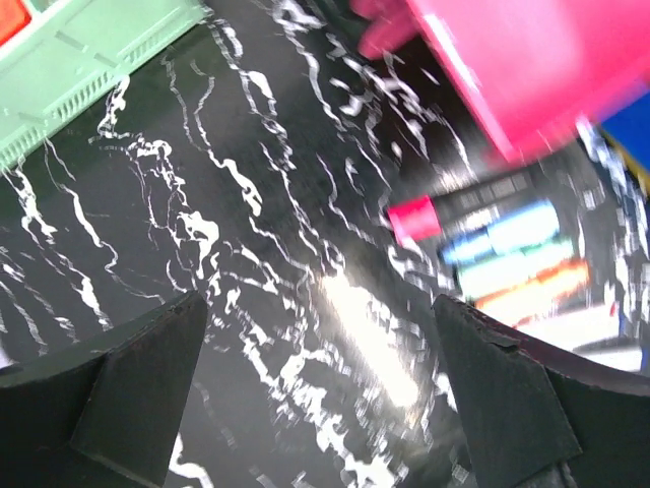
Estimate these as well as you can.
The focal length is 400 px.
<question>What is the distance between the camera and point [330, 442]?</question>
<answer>Close to 34 centimeters.</answer>
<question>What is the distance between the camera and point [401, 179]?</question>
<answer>Close to 31 centimeters.</answer>
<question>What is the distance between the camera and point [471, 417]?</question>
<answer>Close to 11 centimeters.</answer>
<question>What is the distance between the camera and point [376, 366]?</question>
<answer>Close to 33 centimeters.</answer>
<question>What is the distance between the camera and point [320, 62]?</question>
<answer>Close to 31 centimeters.</answer>
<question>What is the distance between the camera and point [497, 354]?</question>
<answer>Close to 10 centimeters.</answer>
